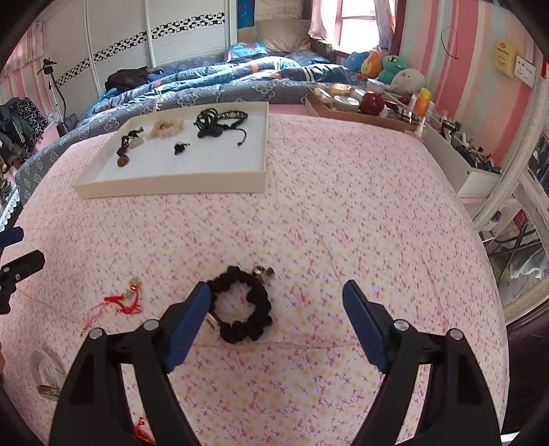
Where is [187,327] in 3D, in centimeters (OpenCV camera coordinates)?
(-3.8, 4.4, 7.9)

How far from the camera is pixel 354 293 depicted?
9.8 cm

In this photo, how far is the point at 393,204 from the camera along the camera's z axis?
257mm

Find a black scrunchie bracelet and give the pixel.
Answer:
[245,305]

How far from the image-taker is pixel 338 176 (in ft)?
0.943

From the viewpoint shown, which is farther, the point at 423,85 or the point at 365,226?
the point at 423,85

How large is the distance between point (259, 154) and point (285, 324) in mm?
242

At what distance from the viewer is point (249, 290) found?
0.186 metres

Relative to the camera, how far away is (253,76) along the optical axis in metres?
1.041

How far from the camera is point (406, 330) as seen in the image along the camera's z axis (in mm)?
64

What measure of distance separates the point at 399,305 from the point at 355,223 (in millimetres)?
107

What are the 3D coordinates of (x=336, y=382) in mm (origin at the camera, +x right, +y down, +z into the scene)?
(51, 130, 133)

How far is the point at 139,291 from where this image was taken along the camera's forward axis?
17.6 centimetres

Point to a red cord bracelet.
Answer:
(129,302)

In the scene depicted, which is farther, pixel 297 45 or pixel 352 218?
pixel 297 45

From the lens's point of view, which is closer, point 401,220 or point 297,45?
point 401,220

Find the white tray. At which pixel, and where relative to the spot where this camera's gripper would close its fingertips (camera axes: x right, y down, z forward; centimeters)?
(172, 179), offset (-12.9, -9.3, 10.7)

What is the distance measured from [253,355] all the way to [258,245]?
0.109 m

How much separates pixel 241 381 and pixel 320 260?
137 mm

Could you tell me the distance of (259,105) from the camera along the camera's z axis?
0.377 meters
